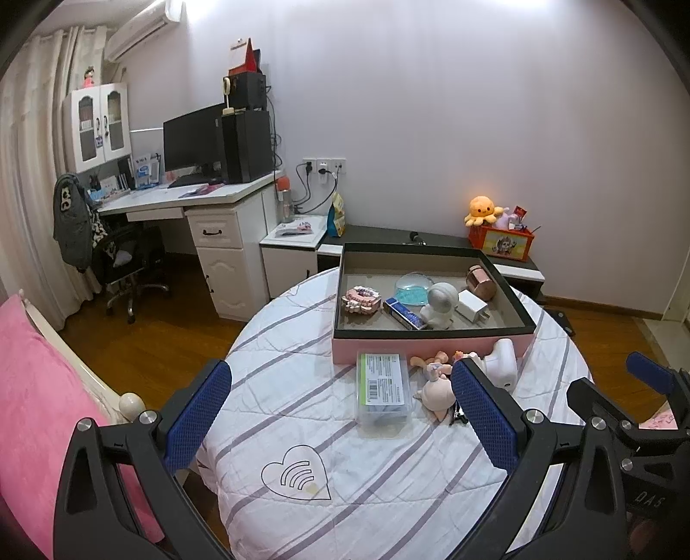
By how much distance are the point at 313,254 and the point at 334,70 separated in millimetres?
1005

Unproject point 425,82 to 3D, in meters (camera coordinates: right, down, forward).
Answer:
(0.443, -1.021, 1.008)

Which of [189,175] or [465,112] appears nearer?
[465,112]

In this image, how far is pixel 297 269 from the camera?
1.328 m

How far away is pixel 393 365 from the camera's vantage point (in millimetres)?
287

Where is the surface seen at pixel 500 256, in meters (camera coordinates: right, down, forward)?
(0.850, -0.143, 1.210)

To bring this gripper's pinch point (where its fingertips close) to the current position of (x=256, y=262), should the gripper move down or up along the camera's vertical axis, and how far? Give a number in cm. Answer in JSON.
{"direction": "up", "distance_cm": 14.1}

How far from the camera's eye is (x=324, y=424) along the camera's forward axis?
0.256 metres

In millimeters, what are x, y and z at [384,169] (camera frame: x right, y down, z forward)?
(248, -614, 1328)

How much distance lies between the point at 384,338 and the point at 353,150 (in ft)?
4.165

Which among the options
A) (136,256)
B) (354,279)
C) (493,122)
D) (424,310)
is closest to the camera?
(424,310)

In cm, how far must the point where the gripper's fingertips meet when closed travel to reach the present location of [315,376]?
20.0

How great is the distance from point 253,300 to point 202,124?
3.536ft

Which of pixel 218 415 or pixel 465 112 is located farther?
pixel 465 112

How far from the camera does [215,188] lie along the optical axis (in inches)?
45.80

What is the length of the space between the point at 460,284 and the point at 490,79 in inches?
50.19

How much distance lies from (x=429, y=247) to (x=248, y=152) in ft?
3.443

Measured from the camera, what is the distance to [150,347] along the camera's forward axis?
1213mm

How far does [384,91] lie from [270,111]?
2.089ft

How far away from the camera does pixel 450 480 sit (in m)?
0.191

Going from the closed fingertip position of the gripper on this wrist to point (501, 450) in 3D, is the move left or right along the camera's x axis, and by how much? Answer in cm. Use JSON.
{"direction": "right", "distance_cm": 5.1}

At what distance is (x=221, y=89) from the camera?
1204 millimetres

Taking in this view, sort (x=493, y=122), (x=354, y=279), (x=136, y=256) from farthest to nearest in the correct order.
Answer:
(x=136, y=256)
(x=493, y=122)
(x=354, y=279)

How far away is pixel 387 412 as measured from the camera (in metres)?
0.238

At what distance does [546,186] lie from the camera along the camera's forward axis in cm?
111.1

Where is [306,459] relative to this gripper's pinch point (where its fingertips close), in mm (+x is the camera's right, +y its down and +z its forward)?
(-31, 139, 90)

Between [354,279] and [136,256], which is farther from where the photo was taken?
[136,256]
